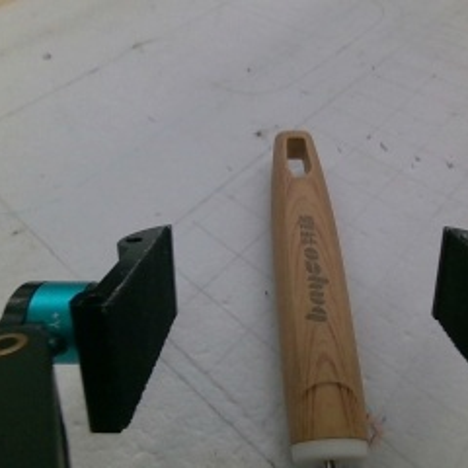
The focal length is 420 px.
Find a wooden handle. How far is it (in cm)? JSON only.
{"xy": [320, 365], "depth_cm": 11.8}
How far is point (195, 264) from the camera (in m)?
0.16
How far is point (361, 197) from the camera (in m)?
0.18
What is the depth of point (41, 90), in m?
0.24
